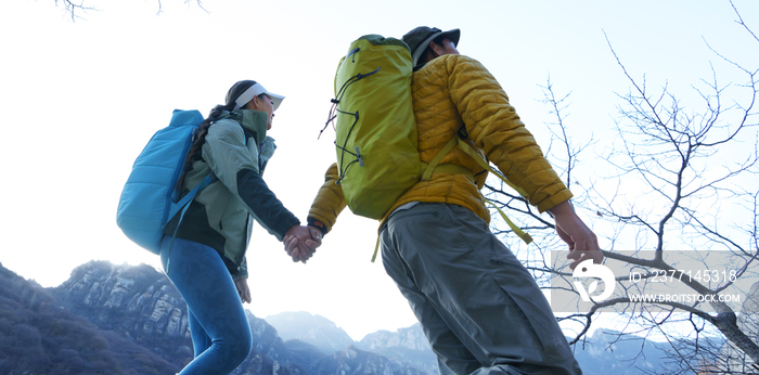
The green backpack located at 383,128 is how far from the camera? ~1.19 m
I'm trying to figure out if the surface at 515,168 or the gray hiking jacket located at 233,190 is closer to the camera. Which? the surface at 515,168
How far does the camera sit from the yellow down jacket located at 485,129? ~1.13 m
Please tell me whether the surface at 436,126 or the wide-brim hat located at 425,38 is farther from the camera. the wide-brim hat located at 425,38
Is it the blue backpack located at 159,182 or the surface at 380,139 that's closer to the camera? the surface at 380,139
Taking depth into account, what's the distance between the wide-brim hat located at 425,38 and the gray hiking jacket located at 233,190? ~0.87 m
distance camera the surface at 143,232 ~1.54 m
